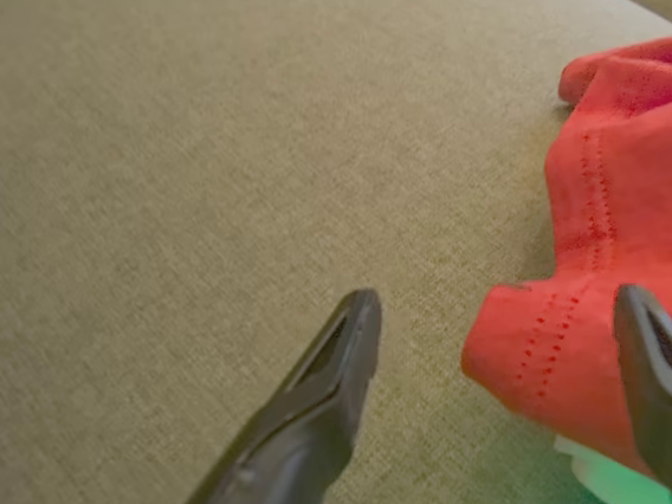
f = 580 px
Depth-wise, which is further back, point (346, 418) or point (170, 64)? Point (170, 64).
Is it more than 8 inches from the camera to point (518, 314)? Write 1 for yes and 0 for no. 0
Point (652, 379) and point (445, 330): which one is nearer to the camera? Point (652, 379).
Estimate the camera's range to point (305, 321). Answer in inches. Roughly is fine. Say it as you would aloud. Seven inches.
How far does the camera sit from point (580, 289)? Answer in inches. Roughly is fine. Say it as you would aloud. Five inches.
What's the length of the vector from point (346, 418) to point (305, 321)? Answer in inches. Roughly is fine. Say it as you would aloud. Three inches.
